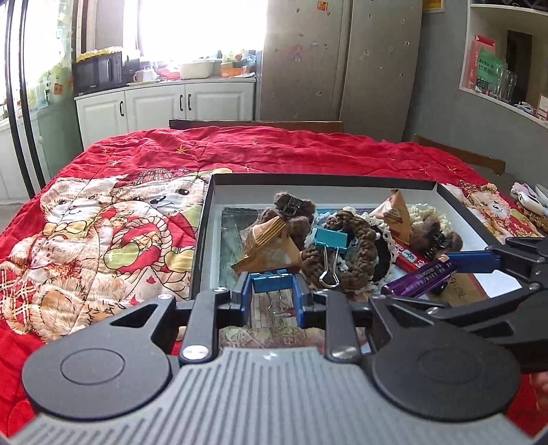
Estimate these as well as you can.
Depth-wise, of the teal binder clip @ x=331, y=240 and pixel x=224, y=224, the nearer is the teal binder clip @ x=331, y=240.
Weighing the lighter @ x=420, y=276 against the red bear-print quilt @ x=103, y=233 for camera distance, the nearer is the lighter.
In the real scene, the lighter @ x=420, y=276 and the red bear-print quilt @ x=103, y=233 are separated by 308 millimeters, point to point.
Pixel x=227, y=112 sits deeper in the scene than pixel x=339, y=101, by 310 millimeters.
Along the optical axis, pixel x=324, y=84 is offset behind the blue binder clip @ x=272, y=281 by 1069 millimeters.
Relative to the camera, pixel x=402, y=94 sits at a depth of 1247 millimeters.
